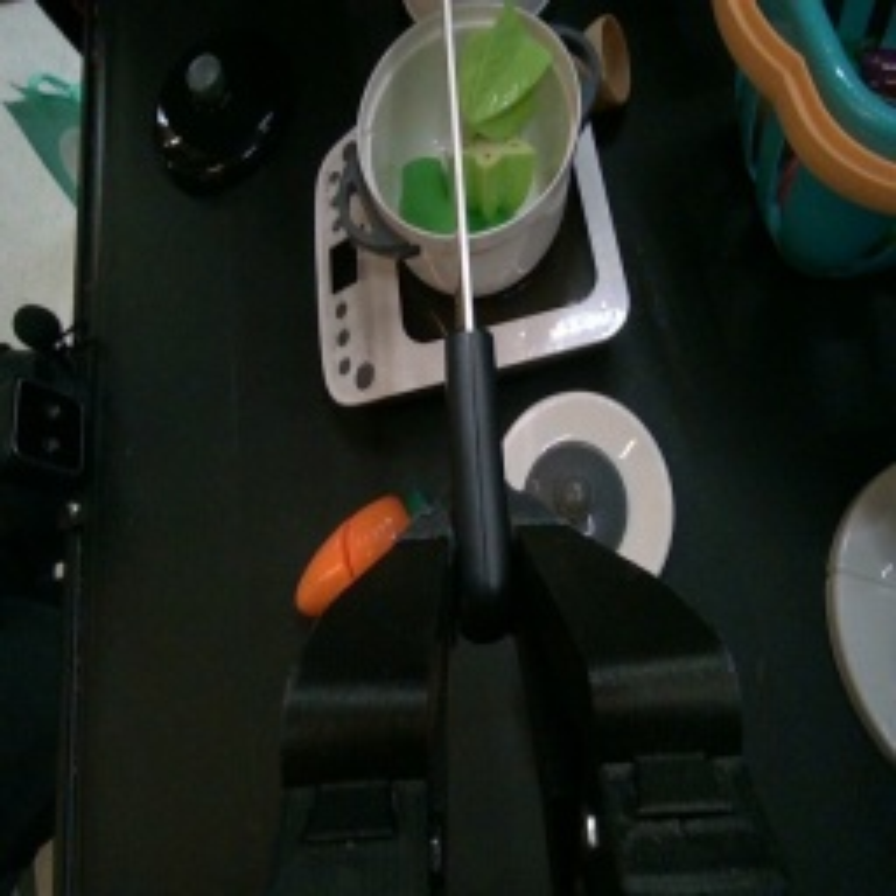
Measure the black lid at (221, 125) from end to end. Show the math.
Real span: about 13.4 cm
Endpoints: (208, 41), (231, 183)
Span in the image = sqrt((231 - 208)^2 + (183 - 41)^2) = 144 px
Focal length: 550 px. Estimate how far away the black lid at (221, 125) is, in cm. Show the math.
Depth = focal length * real span / span in the image = 550 * 13.4 / 144 = 51.2 cm
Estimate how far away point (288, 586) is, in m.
0.396
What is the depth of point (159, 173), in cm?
55.4
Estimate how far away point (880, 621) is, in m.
0.309
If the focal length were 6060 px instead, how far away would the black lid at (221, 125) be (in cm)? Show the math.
Depth = focal length * real span / span in the image = 6060 * 13.4 / 144 = 563.9 cm
